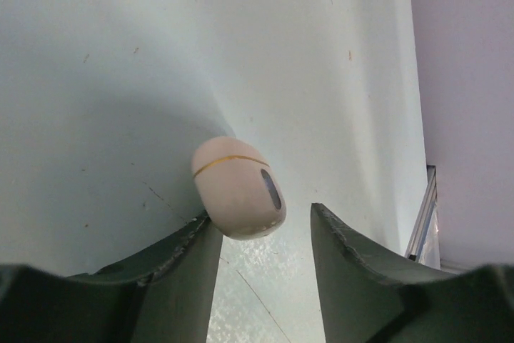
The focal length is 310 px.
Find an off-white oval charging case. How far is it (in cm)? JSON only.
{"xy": [238, 189], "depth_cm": 11.7}
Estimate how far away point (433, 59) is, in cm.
49.4
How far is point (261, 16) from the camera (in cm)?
16.7
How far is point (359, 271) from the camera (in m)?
0.069
